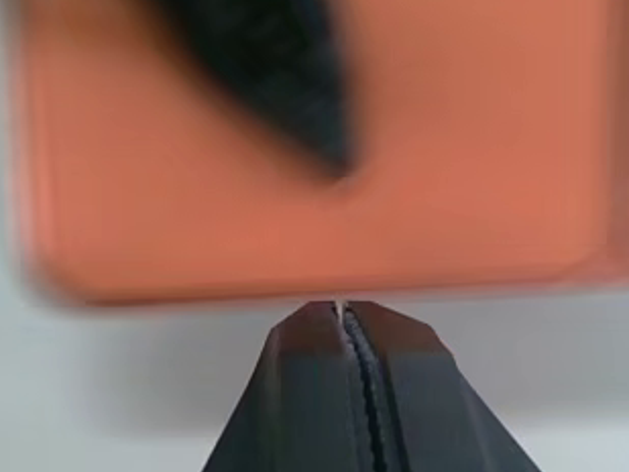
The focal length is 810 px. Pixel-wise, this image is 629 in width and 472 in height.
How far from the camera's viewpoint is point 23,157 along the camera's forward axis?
0.126 m

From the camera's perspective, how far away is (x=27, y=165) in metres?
0.126

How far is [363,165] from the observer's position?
0.134 metres

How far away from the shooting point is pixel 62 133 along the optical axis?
0.126 meters

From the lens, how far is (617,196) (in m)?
0.154

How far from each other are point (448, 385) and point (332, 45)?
0.067 m

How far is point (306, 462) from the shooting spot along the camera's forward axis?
65 millimetres

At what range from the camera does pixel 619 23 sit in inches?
6.01

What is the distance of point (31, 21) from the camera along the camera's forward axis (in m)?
0.125

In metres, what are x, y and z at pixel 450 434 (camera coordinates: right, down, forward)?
(0.012, 0.017, 0.068)

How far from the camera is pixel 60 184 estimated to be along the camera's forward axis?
126 millimetres

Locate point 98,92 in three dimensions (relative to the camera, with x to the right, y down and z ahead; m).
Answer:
(-0.034, -0.022, 0.126)

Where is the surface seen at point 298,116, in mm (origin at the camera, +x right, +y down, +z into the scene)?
(-3, -19, 128)
